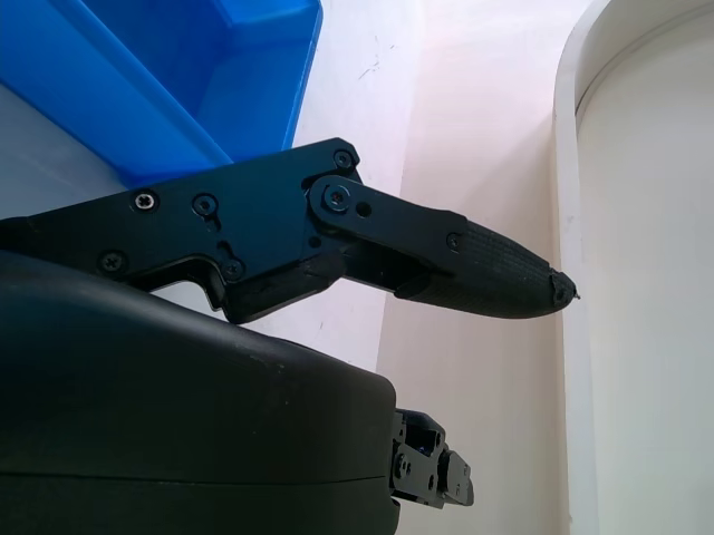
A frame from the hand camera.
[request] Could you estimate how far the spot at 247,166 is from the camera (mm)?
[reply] 82 mm.
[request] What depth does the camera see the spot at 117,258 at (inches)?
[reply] 2.8 in.
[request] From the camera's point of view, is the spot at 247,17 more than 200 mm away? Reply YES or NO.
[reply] YES.
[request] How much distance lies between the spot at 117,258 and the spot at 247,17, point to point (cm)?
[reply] 29.6 cm.
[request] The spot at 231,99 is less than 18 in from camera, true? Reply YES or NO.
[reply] YES.
